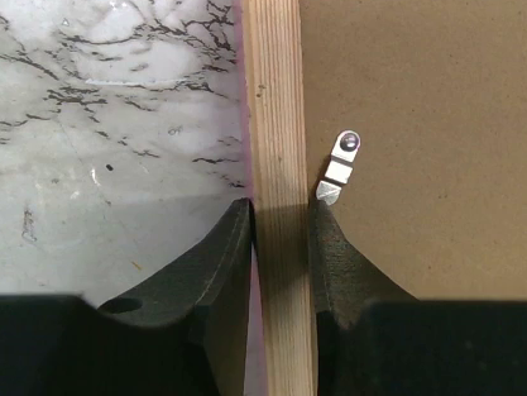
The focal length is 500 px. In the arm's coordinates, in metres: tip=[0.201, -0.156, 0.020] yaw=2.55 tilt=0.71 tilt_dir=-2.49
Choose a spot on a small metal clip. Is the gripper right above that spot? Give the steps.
Small metal clip: at (348, 142)
Spot straight below the gripper: (281, 211)
Offset right in the image ≈ 0.022 m
Offset up in the image ≈ 0.019 m
Image right, in the arm's axes = (cos(yaw), sin(yaw)) = (cos(2.55), sin(2.55)) = (-0.830, 0.558)
Image up, in the arm's axes = (-sin(yaw), cos(yaw)) = (-0.558, -0.830)
Move = offset right · image right + offset up · image up = 0.022 · (-0.830, 0.558) + 0.019 · (-0.558, -0.830) = (-0.029, -0.003) m
Target = tip + move = (0.201, -0.156) + (-0.029, -0.003) = (0.172, -0.159) m
Distance to move = √((-0.029)² + (-0.003)²) = 0.029 m
Lined up (within 0.02 m)? 0.029 ≥ 0.02, so no
